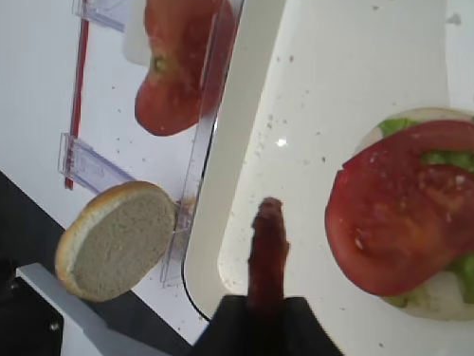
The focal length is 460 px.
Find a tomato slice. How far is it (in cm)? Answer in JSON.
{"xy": [401, 216], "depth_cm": 20.2}
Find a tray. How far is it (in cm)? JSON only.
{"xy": [327, 63], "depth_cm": 24.5}
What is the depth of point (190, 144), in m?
0.324
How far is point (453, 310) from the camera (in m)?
0.208
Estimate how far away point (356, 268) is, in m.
0.215
